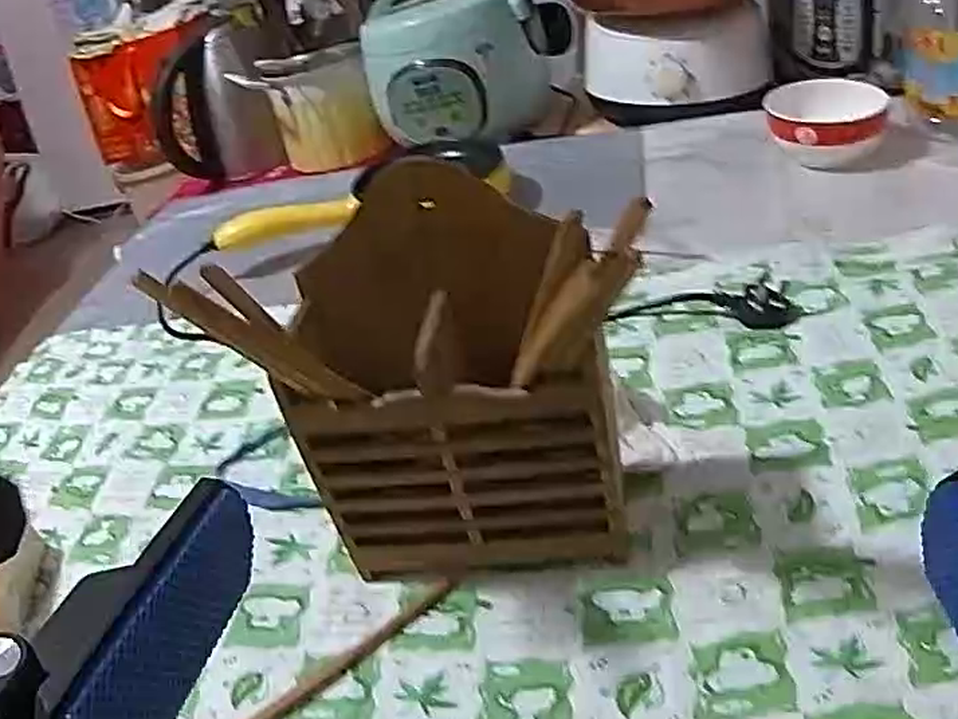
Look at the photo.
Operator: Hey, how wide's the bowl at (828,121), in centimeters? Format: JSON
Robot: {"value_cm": 11.0}
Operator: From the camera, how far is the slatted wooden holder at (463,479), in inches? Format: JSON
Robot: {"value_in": 14.4}
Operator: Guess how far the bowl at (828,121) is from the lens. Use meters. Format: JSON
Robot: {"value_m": 0.716}
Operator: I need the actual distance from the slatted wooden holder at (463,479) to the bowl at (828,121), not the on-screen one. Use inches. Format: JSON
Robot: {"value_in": 19.5}
